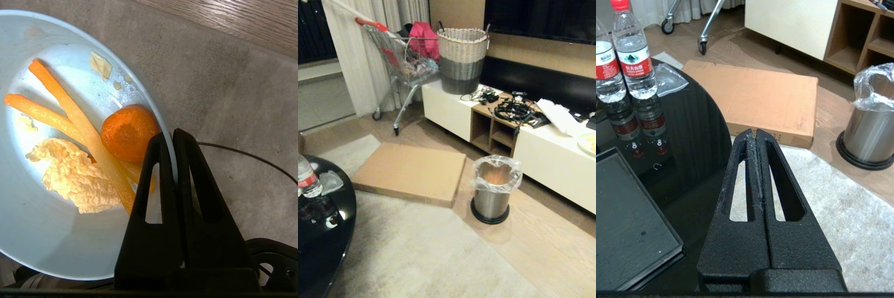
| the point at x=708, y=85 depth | 1.33 meters |
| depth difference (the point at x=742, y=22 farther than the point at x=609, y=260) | 1.81 meters |
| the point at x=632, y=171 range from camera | 0.45 meters |
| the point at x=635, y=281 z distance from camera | 0.33 meters |
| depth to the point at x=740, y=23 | 2.14 meters |
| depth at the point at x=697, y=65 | 1.46 meters |
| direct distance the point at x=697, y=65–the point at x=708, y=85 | 0.21 meters |
